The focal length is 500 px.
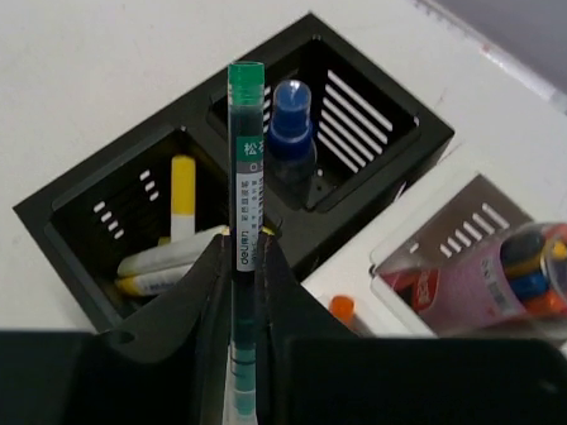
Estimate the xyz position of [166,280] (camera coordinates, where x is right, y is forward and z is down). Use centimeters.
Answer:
(-5.9, 25.1, 3.4)

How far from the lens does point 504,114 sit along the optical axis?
413mm

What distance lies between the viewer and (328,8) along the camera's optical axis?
45.3 centimetres

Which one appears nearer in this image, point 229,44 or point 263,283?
point 263,283

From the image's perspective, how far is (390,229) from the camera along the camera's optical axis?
22.5 cm

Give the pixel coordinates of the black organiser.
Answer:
[65,218]

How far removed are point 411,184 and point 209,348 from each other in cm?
19.8

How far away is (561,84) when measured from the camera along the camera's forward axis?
44.1cm

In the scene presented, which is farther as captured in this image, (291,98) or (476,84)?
(476,84)

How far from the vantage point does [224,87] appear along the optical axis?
0.253 metres

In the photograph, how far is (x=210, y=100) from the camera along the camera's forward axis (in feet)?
0.819

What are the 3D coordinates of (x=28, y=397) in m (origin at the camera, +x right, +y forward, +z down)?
(-0.016, 0.031, 0.012)

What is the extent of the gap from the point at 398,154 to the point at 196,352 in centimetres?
19.0

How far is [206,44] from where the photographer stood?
16.92 inches

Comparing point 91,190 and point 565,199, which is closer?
point 91,190

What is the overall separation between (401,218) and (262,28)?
0.921ft

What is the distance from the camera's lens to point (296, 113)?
22.3 centimetres

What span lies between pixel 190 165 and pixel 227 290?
15.5cm

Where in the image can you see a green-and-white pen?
[247,167]
